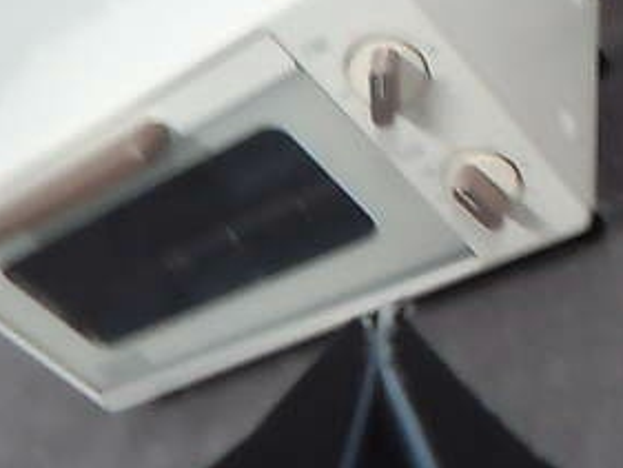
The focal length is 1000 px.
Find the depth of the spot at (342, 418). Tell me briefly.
Approximately 0.102 m.
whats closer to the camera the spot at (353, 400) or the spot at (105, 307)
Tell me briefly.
The spot at (353, 400), it seems.
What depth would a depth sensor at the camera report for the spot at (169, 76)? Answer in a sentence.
It's 0.460 m away.
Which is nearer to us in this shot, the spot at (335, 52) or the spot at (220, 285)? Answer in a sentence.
The spot at (335, 52) is the nearer one.
